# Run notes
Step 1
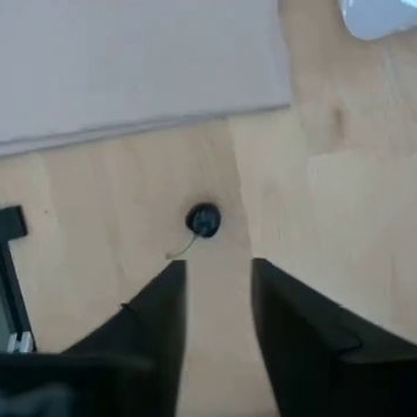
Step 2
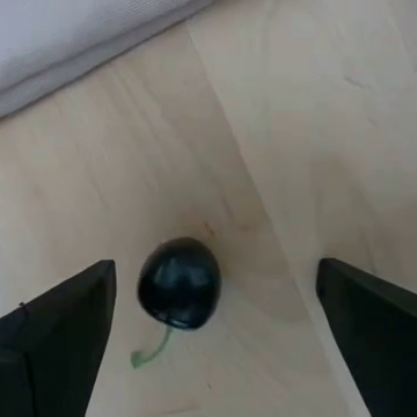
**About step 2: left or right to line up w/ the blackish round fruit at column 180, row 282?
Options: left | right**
left

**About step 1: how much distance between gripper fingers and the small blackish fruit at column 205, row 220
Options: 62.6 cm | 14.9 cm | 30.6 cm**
14.9 cm

